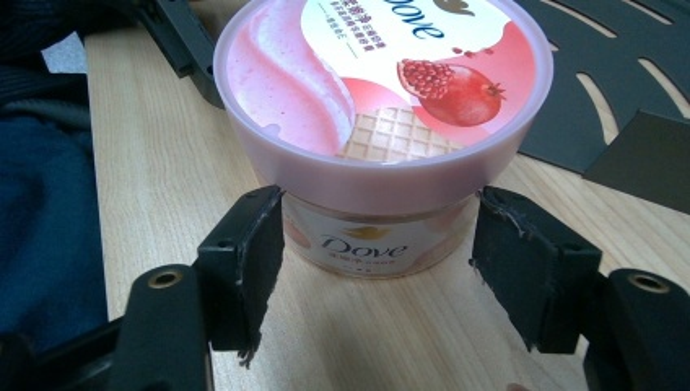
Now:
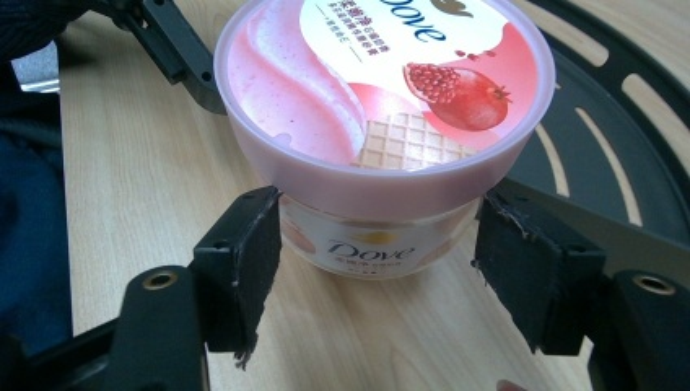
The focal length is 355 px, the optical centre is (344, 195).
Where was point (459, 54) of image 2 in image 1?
moved
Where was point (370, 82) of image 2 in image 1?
moved
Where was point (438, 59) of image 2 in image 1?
moved
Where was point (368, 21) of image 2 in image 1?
moved
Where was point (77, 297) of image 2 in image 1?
[111, 288]
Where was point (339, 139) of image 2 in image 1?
moved
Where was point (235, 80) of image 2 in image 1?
moved
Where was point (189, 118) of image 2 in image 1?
hidden
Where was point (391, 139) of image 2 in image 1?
moved
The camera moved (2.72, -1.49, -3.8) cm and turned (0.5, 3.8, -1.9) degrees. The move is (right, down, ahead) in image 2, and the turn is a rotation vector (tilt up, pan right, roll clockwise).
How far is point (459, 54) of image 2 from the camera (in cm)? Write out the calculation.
Same point in image 1: it moved, so can't triangulate
Depth by eye ≈ 8.8 cm
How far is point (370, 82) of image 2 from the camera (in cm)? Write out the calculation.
Same point in image 1: it moved, so can't triangulate
Depth by eye ≈ 8.5 cm
